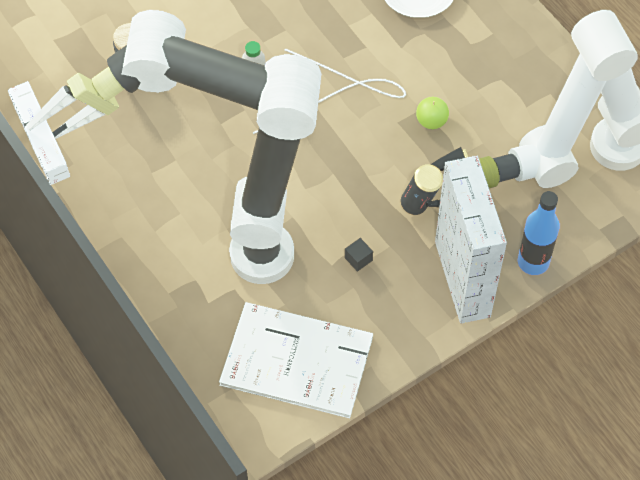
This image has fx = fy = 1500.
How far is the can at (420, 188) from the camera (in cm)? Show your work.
Real span ≈ 5.1 cm
Edge pixels: (410, 182), (433, 197)
Span in the image = √((433 - 410)² + (197 - 182)²) = 27 px
Distance from the camera = focal length · real span / span in the image = 1500 · 5.1 / 27 = 283.3 cm
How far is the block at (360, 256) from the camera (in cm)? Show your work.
Real span ≈ 4.8 cm
Edge pixels: (351, 244), (366, 264)
Span in the image = √((366 - 351)² + (264 - 244)²) = 25 px
Distance from the camera = focal length · real span / span in the image = 1500 · 4.8 / 25 = 288.0 cm
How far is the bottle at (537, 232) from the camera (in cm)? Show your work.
Real span ≈ 5.8 cm
Edge pixels: (524, 229), (556, 236)
Span in the image = √((556 - 524)² + (236 - 229)²) = 33 px
Distance from the camera = focal length · real span / span in the image = 1500 · 5.8 / 33 = 263.6 cm
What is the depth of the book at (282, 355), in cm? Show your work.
Real span ≈ 24.1 cm
Edge pixels: (232, 343), (361, 375)
Span in the image = √((361 - 232)² + (375 - 343)²) = 133 px
Distance from the camera = focal length · real span / span in the image = 1500 · 24.1 / 133 = 271.8 cm
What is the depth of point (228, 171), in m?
2.909
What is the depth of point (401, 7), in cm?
308.3
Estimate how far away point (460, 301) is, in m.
2.703
